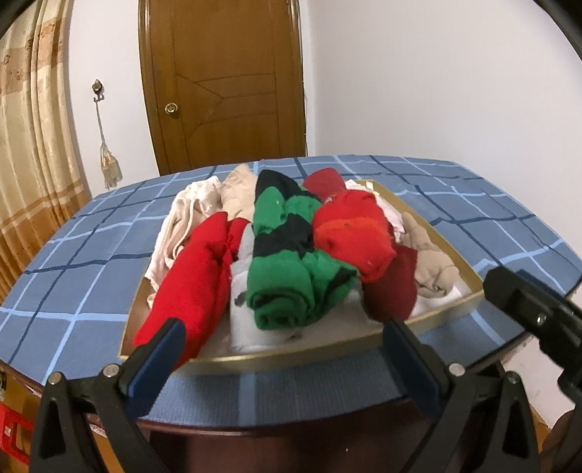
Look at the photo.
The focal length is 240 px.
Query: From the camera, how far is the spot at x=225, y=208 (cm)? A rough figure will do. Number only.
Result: 27
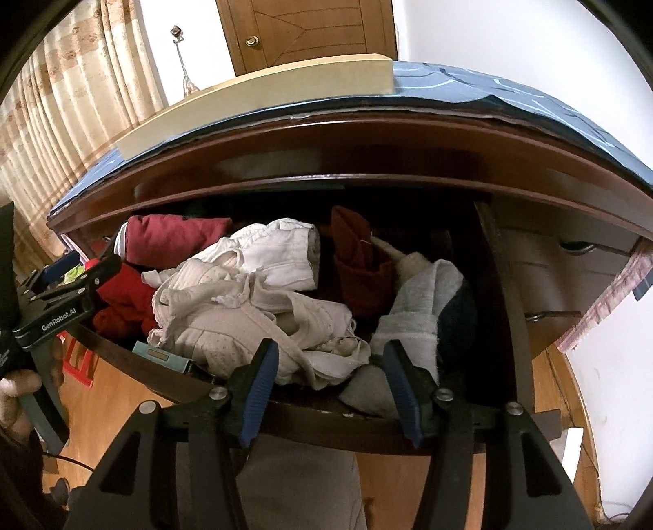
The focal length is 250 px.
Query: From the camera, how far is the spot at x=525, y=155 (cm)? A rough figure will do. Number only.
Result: 13
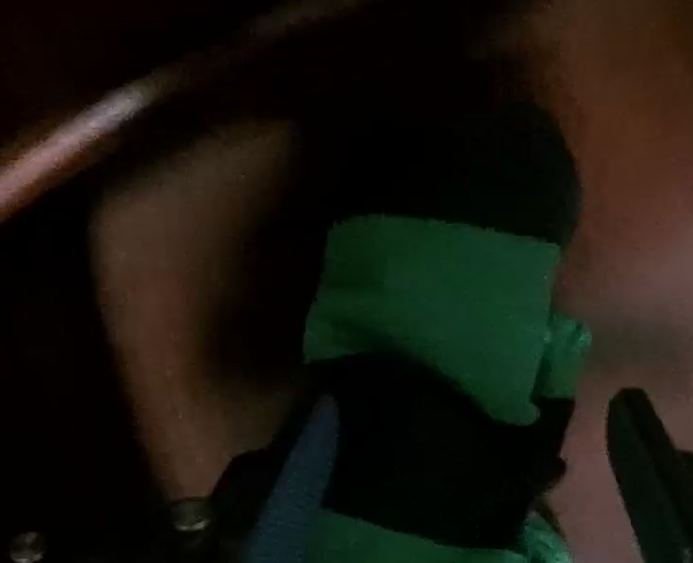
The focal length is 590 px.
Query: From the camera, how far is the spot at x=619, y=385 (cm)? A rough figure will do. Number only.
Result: 14
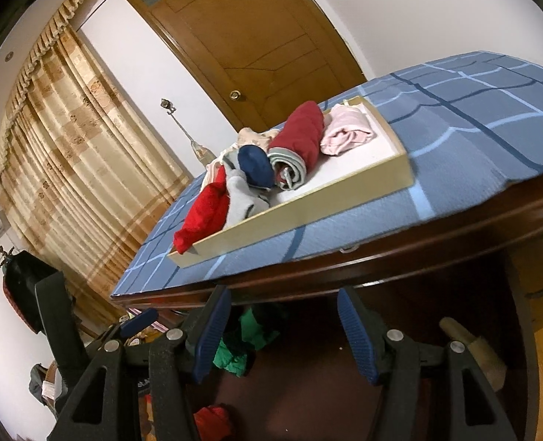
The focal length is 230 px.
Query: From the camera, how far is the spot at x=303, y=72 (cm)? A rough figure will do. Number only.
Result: 116
